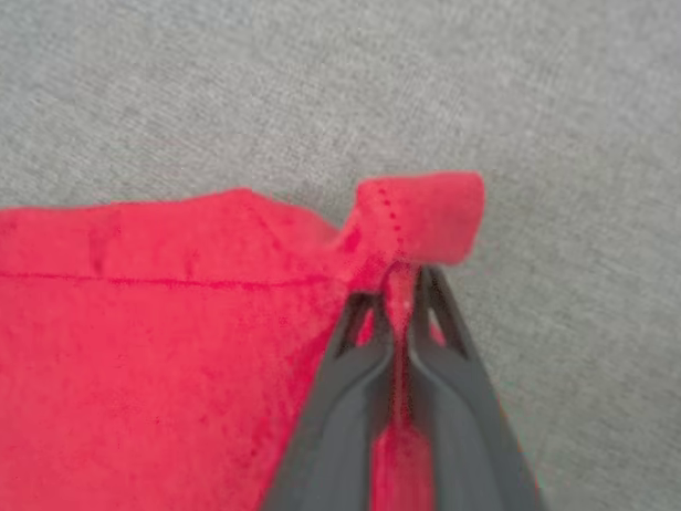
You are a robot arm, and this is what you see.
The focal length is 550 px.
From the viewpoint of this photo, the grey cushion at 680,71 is 166 mm away.
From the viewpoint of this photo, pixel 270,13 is 167 mm away.
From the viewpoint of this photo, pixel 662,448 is 155 mm away.
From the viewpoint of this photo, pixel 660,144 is 163 mm away.
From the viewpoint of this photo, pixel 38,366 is 150 mm away.
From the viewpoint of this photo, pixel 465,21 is 167 mm away.
